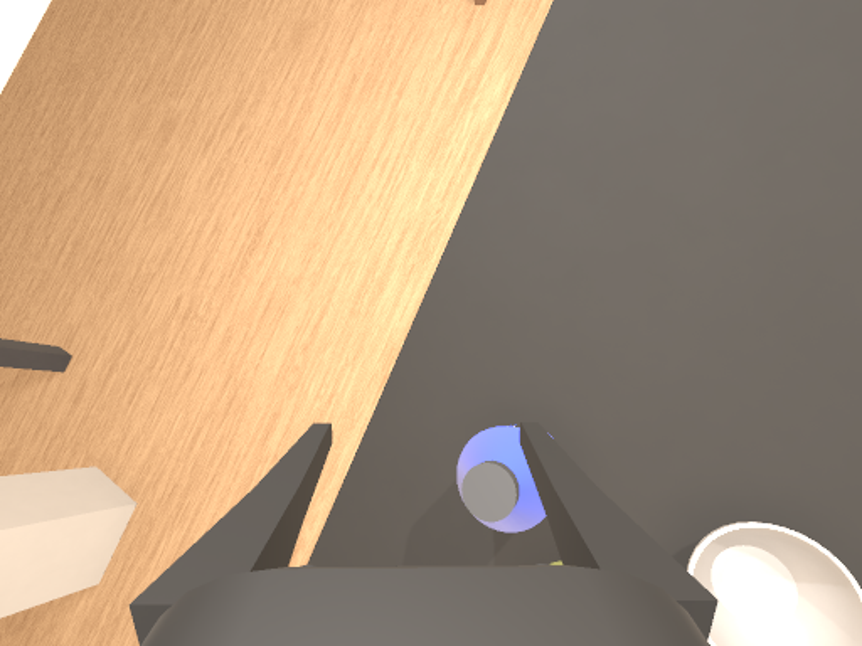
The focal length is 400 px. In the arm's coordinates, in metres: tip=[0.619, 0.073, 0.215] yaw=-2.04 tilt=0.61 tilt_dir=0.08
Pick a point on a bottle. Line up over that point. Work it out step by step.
Bottle: pixel (499, 481)
Where the gripper would land, going straight down: (523, 422)
Error right in the picture ≈ 0.007 m (as if seen from straight overhead; perspective puts the point's pixel left of the landing spot)
Error up in the picture ≈ -0.030 m
Picture right, in the arm's axes = (cos(yaw), sin(yaw)) = (cos(-2.04), sin(-2.04)) = (-0.452, -0.892)
Picture up, in the arm's axes = (-sin(yaw), cos(yaw)) = (0.892, -0.452)
Move = error right · picture right + error up · picture up = 0.007 · (-0.452, -0.892) + (-0.030) · (0.892, -0.452) = (-0.030, 0.007) m
Target = tip + move = (0.619, 0.073) + (-0.030, 0.007) = (0.589, 0.080) m
Length of the move = √((-0.030)² + 0.007²) = 0.031 m
Lined up already (within 0.02 m)? 0.031 ≥ 0.02, so no
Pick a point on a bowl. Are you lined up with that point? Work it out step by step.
Bowl: pixel (776, 589)
Where the gripper would land, going straight down: (523, 422)
Error right in the picture ≈ 0.181 m
Error up in the picture ≈ -0.121 m
Picture right, in the arm's axes = (cos(yaw), sin(yaw)) = (cos(-2.04), sin(-2.04)) = (-0.452, -0.892)
Picture up, in the arm's axes = (-sin(yaw), cos(yaw)) = (0.892, -0.452)
Move = error right · picture right + error up · picture up = 0.181 · (-0.452, -0.892) + (-0.121) · (0.892, -0.452) = (-0.190, -0.107) m
Target = tip + move = (0.619, 0.073) + (-0.190, -0.107) = (0.429, -0.034) m
Length of the move = √((-0.190)² + (-0.107)²) = 0.218 m
Lined up (within 0.02 m)? 0.218 ≥ 0.02, so no
